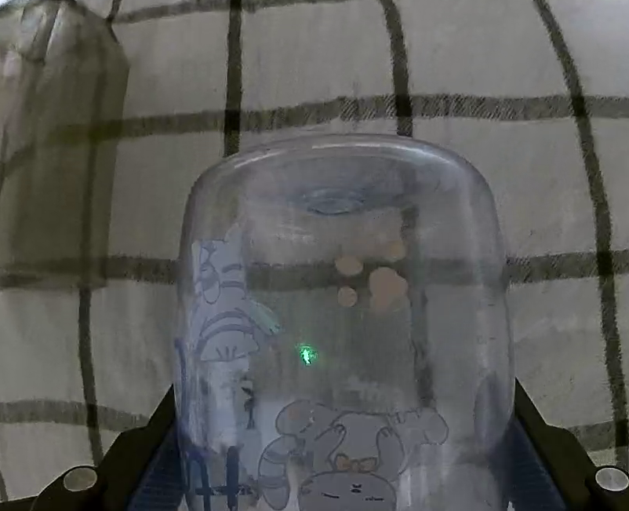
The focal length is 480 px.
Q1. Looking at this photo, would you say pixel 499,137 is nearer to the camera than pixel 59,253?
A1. yep

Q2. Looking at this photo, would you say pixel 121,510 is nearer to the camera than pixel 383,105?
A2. yep

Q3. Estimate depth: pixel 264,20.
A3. 0.163 m

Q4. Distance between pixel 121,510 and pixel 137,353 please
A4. 0.087 m

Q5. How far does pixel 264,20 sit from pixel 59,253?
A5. 0.115 m

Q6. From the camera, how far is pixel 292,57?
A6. 0.158 m

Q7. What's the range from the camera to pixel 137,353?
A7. 0.151 m

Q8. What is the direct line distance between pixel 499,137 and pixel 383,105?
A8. 0.038 m

